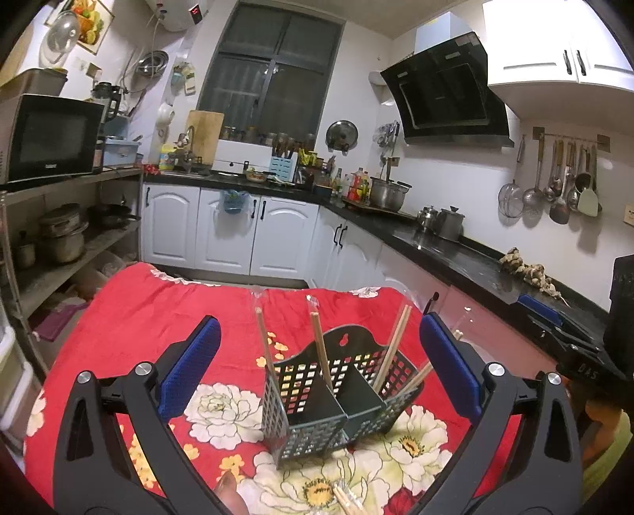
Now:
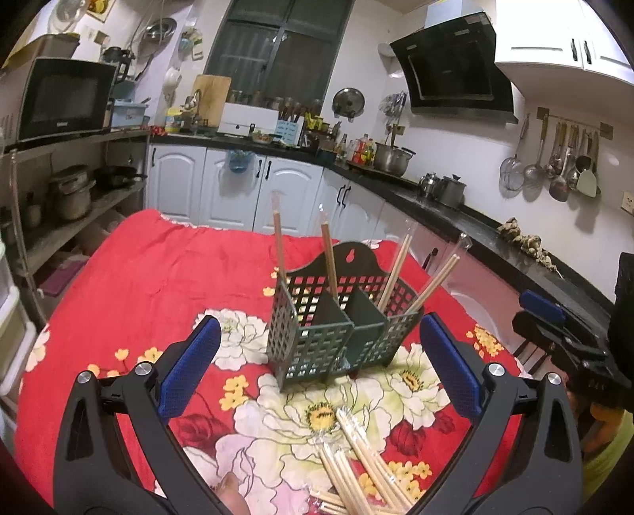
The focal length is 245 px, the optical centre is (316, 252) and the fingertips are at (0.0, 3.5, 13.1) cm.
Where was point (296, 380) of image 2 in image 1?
[292, 458]
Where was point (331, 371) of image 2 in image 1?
[328, 447]
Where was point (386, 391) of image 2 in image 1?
[385, 461]
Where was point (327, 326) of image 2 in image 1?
[319, 421]
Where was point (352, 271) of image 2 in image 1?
[346, 353]
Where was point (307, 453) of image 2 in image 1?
out of view
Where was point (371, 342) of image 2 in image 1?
[368, 422]
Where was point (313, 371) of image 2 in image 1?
[309, 451]
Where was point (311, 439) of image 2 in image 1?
[308, 513]
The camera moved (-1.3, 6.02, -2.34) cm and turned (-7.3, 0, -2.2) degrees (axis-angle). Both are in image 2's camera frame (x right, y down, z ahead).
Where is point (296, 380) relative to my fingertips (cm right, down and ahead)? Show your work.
In image 1: (292, 458)
Lens distortion: too large to triangulate
Depth by eye ≈ 25.8 cm
Right of the camera ≈ -2.4 cm
Down from the camera ≈ 15.1 cm
From the fingertips = (right, down, depth) - fingertips = (-2.4, 15.1, 25.8) - (0.0, 3.5, 13.1) = (-2.4, 11.6, 12.7) cm
Between the fingers? no
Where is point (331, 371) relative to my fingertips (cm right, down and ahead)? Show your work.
In image 1: (328, 447)
Lens distortion: too large to triangulate
Depth by eye ≈ 27.7 cm
Right of the camera ≈ 1.9 cm
Down from the camera ≈ 14.8 cm
From the fingertips = (right, down, depth) - fingertips = (1.9, 14.8, 27.7) - (0.0, 3.5, 13.1) = (1.9, 11.3, 14.6) cm
Between the fingers? no
